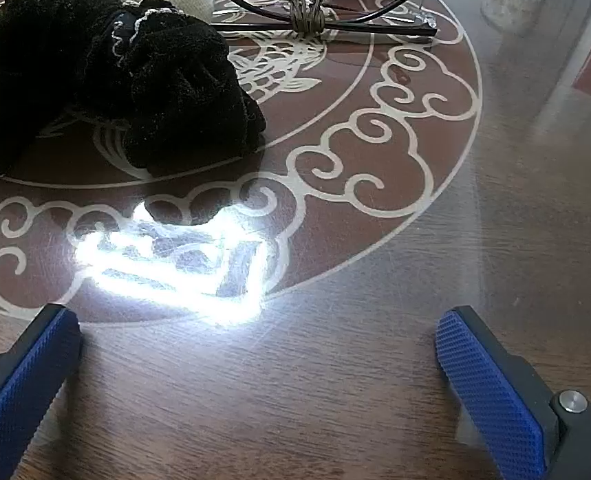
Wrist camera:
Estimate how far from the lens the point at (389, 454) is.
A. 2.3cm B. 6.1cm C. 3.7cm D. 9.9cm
D

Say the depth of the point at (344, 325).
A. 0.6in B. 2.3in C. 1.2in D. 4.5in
D

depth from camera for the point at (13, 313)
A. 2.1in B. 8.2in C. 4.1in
C

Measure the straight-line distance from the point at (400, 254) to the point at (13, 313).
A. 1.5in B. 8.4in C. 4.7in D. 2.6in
C

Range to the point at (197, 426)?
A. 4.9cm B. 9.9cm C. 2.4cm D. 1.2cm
B

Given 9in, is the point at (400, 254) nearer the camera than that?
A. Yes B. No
A

